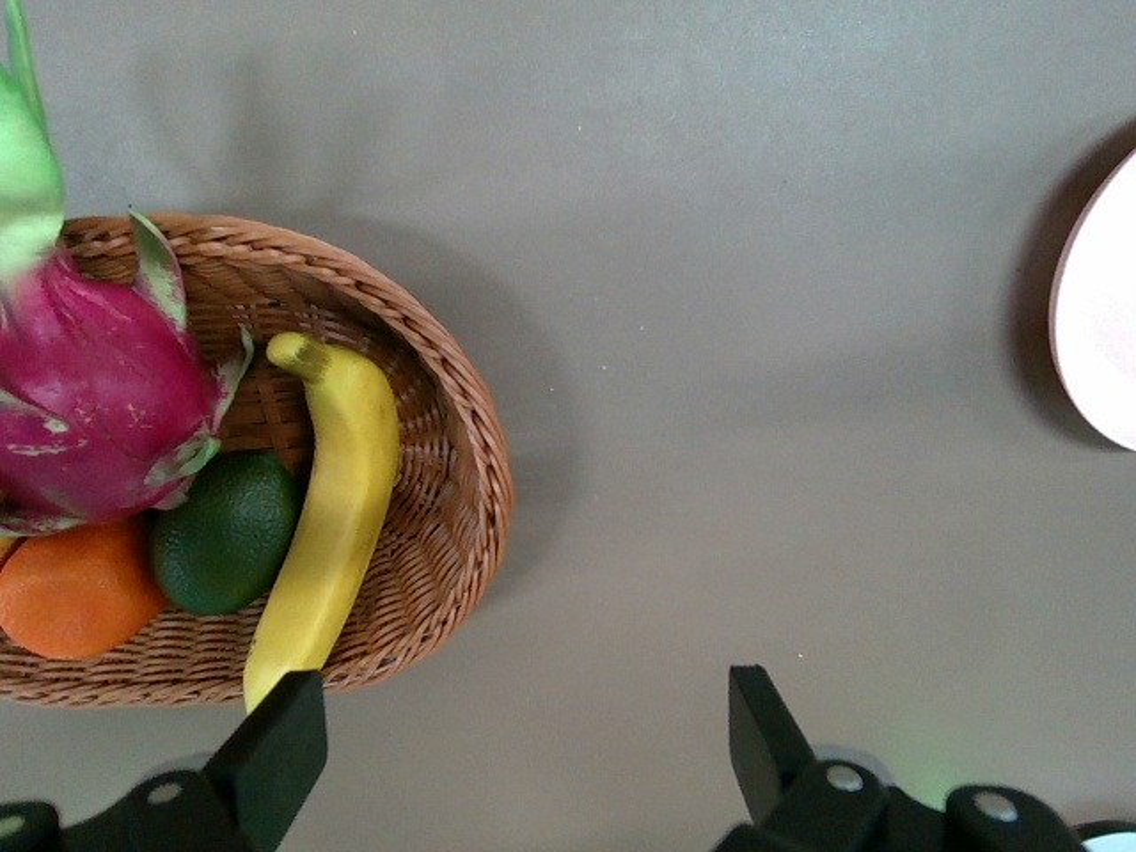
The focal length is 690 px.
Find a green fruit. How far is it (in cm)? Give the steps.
Position in the image: (219, 549)
Edge pixels: (167, 597), (290, 474)
Apparent size = sqrt((290 - 167)^2 + (597 - 474)^2) = 174 px
Actual size ≈ 8.1 cm
Distance from the camera = focal length * actual size / apparent size = 690 * 8.1 / 174 = 32.1 cm
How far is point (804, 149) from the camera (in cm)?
34.4
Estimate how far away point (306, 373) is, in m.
0.289
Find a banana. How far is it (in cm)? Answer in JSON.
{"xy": [348, 391], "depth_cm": 30.7}
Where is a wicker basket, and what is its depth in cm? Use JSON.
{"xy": [258, 276], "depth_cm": 31.2}
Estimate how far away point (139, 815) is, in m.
0.098
